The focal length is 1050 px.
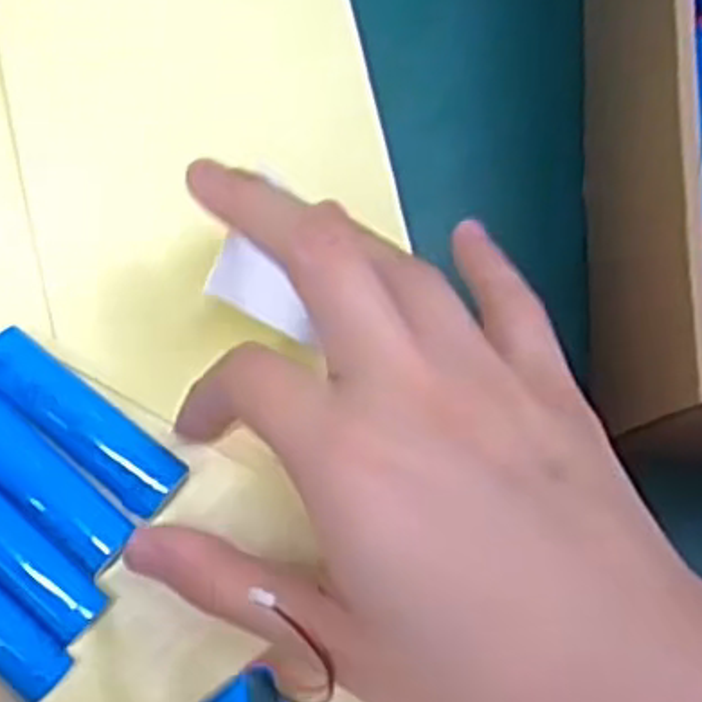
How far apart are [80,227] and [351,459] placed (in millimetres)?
131

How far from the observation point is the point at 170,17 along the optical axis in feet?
1.099

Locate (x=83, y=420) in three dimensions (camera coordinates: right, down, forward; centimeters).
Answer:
(-7.4, 1.9, 28.4)

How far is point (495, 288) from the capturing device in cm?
28.6

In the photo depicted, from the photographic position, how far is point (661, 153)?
296mm

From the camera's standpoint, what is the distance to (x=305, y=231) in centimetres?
24.6

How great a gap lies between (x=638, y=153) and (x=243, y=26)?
0.407 ft

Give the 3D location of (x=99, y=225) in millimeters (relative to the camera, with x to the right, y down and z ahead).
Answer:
(-76, -38, 314)

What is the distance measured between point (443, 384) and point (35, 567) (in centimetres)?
12.1

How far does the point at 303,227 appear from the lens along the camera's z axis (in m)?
0.247

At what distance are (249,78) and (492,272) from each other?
104 millimetres

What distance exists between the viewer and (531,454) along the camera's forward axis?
0.237 metres

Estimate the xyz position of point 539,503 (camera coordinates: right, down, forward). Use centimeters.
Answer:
(3.9, 3.3, 22.8)

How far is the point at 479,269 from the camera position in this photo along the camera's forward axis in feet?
0.962

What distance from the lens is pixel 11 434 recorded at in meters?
0.278

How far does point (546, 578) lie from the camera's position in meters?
0.223
